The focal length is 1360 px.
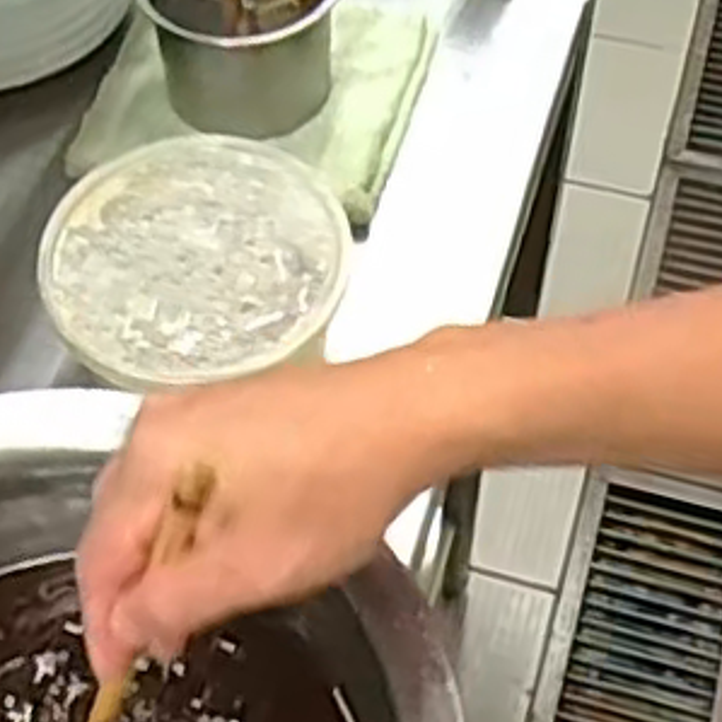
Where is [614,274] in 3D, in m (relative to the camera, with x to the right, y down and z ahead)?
(0.346, -0.119, 1.858)

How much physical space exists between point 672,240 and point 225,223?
51.95 inches

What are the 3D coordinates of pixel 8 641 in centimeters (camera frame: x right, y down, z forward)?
(-14.8, 11.8, 57.2)

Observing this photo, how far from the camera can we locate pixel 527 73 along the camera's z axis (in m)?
0.91

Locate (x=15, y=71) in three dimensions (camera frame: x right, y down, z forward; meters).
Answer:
(-0.206, -0.173, 0.802)

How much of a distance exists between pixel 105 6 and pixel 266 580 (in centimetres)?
48.6

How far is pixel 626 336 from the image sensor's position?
1.375 feet

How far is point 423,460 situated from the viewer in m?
0.41

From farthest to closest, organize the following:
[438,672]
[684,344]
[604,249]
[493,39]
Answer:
[604,249] > [493,39] > [438,672] > [684,344]

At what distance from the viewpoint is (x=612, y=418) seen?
41.6cm

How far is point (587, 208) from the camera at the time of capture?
1879mm

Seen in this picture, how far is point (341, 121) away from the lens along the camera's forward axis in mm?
778

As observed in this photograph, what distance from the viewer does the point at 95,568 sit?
17.18 inches

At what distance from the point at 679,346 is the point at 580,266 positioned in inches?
57.39

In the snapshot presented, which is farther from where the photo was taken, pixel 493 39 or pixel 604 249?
pixel 604 249

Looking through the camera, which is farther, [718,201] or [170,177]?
[718,201]

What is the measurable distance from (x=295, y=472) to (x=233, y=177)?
0.30 metres

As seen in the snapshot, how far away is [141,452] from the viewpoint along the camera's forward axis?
419 mm

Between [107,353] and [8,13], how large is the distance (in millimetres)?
265

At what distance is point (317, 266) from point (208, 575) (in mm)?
267

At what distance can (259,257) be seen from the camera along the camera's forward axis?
0.65 metres

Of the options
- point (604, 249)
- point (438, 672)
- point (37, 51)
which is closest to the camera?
point (438, 672)

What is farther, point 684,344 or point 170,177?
point 170,177
